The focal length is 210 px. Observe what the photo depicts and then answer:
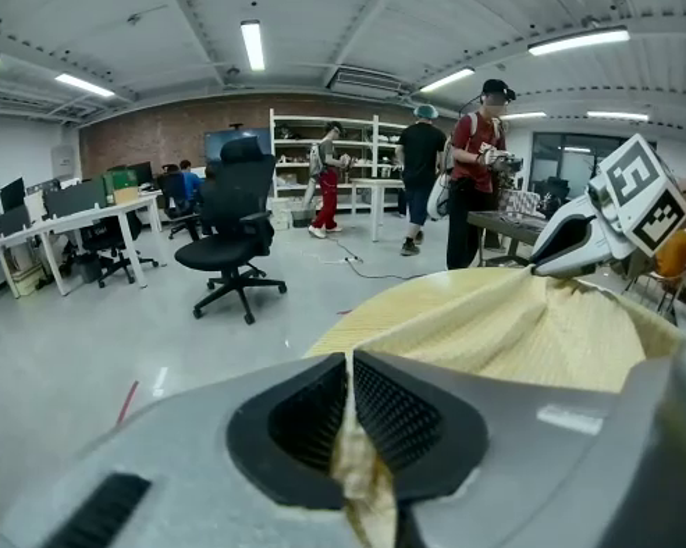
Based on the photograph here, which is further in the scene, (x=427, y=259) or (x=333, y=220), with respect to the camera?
(x=333, y=220)

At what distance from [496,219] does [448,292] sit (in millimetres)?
1119

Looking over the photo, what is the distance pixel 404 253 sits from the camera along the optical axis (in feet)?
7.637

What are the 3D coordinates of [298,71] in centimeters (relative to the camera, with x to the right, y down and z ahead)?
(-84.4, -374.7, 282.6)

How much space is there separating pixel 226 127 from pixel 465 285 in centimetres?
482.8

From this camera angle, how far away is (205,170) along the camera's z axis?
2.843m

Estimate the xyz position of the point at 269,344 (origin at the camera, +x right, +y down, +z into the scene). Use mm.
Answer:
(-414, 404, 1138)

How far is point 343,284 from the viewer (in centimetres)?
173.9

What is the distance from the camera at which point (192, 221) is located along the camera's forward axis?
123.4 centimetres

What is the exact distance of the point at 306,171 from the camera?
3797 millimetres

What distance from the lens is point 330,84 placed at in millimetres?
3245

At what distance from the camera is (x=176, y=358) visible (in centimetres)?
96.7

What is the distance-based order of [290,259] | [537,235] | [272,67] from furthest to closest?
[272,67]
[290,259]
[537,235]

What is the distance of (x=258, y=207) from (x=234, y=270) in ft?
1.551

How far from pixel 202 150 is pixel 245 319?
4032 mm

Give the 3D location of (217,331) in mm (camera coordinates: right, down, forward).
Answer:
(-772, 373, 1185)

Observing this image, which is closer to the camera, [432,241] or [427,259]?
[427,259]

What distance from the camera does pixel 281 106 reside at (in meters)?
3.348

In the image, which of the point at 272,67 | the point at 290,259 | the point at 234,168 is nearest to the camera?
the point at 234,168

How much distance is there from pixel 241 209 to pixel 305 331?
3.106 ft

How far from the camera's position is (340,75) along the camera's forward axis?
2771mm

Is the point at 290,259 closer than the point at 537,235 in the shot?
No

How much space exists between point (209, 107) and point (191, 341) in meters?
4.478
